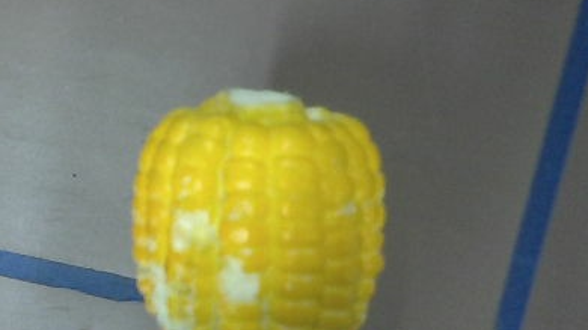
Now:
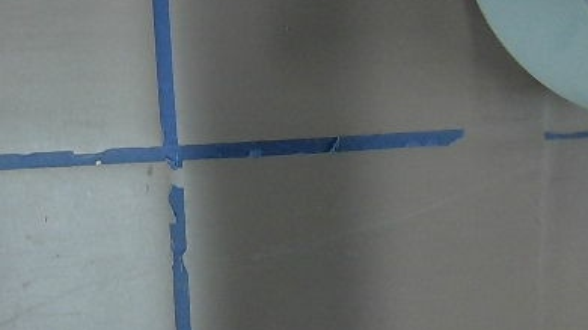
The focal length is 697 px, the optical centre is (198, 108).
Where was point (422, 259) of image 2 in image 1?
out of view
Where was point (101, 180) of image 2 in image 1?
out of view
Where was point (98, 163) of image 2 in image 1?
hidden
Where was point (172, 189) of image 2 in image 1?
out of view
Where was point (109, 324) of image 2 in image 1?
out of view
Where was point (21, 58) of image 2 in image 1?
hidden
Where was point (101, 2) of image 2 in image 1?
hidden
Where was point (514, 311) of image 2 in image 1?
out of view
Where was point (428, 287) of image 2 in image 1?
out of view
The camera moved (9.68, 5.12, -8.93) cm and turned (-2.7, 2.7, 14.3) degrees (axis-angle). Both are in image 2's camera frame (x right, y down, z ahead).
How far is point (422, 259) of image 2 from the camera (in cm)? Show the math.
Match in image 1: out of view, so can't triangulate
Estimated depth ≈ 45.1 cm
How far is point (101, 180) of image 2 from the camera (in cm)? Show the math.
Match in image 1: out of view, so can't triangulate
Estimated depth ≈ 44.3 cm
